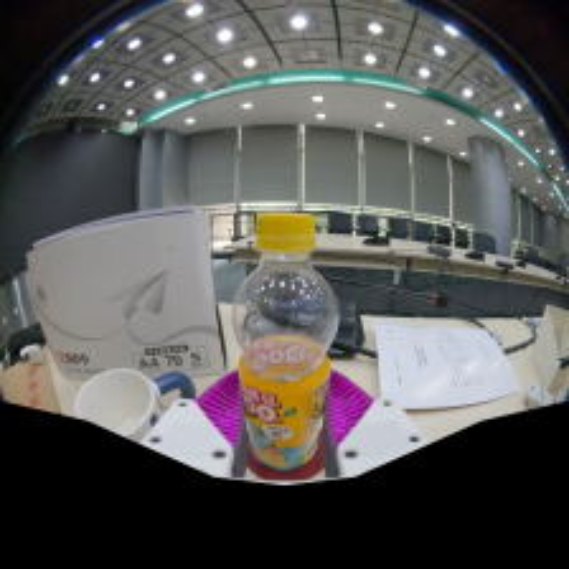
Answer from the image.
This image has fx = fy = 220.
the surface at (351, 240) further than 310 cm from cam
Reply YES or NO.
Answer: NO
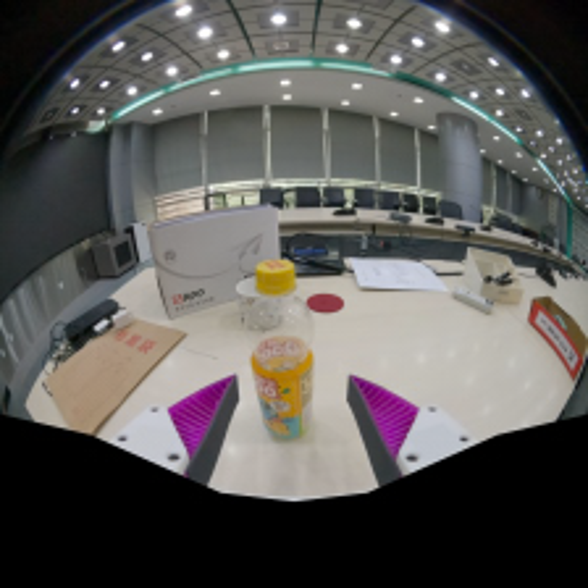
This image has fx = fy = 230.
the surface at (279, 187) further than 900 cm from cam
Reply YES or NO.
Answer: NO
